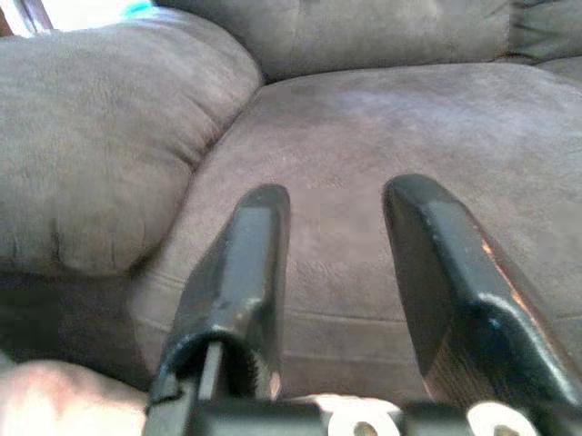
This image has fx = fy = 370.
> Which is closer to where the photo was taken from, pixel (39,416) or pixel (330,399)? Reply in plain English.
Should be pixel (330,399).
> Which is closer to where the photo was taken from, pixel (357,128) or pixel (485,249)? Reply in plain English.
Should be pixel (485,249).
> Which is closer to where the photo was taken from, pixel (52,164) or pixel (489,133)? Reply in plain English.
Should be pixel (52,164).
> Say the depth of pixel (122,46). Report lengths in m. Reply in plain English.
Its depth is about 0.407 m.
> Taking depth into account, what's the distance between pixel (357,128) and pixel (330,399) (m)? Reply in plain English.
Close to 0.264 m.
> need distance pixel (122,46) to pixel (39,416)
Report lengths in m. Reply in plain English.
Roughly 0.384 m.
